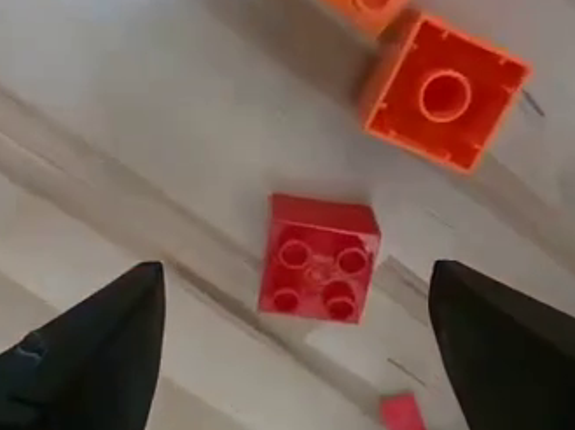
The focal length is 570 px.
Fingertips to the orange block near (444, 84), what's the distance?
2.7 inches
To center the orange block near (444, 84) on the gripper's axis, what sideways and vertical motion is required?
right: 1.4 inches, up: 1.2 inches
